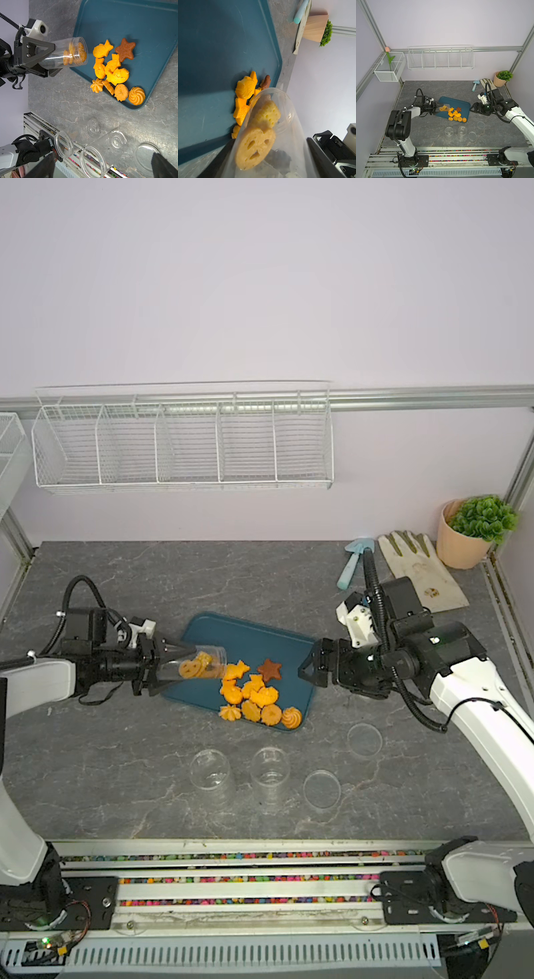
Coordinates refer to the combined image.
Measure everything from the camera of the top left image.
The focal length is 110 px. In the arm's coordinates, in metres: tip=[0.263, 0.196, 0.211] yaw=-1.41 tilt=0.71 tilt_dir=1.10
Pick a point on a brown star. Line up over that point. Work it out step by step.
Brown star: pixel (125, 49)
Spot straight below the gripper: (153, 115)
Error right in the image ≈ -0.063 m
Error up in the image ≈ 0.146 m
Image right, in the arm's axes = (cos(yaw), sin(yaw)) = (cos(-1.41), sin(-1.41)) = (0.160, -0.987)
Image up, in the arm's axes = (-sin(yaw), cos(yaw)) = (0.987, 0.160)
Move = error right * image right + error up * image up = -0.063 * (0.160, -0.987) + 0.146 * (0.987, 0.160) = (0.134, 0.086) m
New position = tip + move = (0.263, 0.196) + (0.134, 0.086) = (0.397, 0.282) m
Distance to move = sqrt(0.134^2 + 0.086^2) = 0.159 m
Lined up already (within 0.02 m)? 0.159 >= 0.02, so no
